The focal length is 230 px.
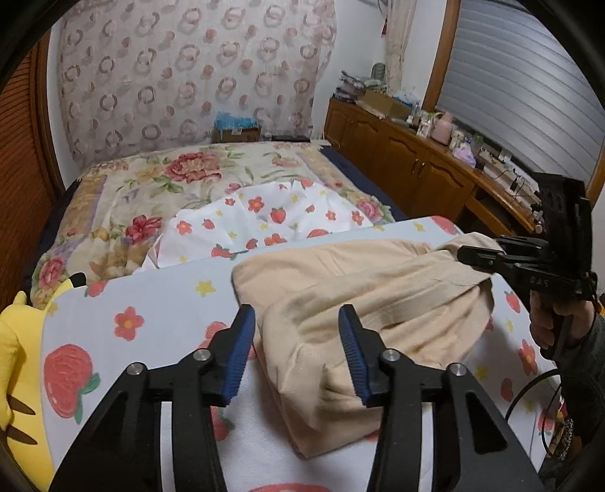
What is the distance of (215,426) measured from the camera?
0.407 ft

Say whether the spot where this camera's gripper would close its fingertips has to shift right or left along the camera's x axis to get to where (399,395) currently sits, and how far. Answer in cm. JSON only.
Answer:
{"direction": "right", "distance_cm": 3.1}

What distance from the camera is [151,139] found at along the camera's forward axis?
4.429ft

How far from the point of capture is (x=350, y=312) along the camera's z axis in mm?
104

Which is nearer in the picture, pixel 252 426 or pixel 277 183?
pixel 252 426

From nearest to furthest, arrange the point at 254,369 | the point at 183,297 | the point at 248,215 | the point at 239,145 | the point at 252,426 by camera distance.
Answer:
the point at 252,426 → the point at 254,369 → the point at 183,297 → the point at 248,215 → the point at 239,145

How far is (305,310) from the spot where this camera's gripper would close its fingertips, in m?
0.021

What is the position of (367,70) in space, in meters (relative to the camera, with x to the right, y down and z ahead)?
(0.660, -1.707, 1.586)

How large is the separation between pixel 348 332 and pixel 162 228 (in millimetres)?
666

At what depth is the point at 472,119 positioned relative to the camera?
3.548ft

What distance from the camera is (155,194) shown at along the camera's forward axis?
28.57 inches

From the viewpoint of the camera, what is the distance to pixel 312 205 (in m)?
0.695

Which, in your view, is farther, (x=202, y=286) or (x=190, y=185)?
(x=190, y=185)

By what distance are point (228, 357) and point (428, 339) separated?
12.6 cm

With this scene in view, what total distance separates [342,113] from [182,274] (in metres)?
1.984

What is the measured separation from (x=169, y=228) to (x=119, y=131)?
58.21 inches

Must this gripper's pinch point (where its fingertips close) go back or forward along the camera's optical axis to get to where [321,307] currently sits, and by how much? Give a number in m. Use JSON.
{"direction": "forward", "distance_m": 0.022}

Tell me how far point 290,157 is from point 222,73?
3.215ft

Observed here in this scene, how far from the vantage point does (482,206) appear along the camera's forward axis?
2.990ft

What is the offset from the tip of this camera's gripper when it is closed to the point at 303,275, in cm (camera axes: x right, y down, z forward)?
(0.7, -1.5, 9.5)

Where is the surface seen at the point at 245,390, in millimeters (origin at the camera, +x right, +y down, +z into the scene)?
(-37, 99, 148)

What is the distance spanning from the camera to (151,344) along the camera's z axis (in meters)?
0.153

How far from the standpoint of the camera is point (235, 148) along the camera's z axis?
3.582ft

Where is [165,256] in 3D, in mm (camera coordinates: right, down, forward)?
(-291, 3, 462)

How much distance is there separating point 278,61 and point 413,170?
128.7 cm

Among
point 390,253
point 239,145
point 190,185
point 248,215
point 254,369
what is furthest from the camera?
point 239,145

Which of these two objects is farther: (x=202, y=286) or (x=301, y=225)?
(x=301, y=225)
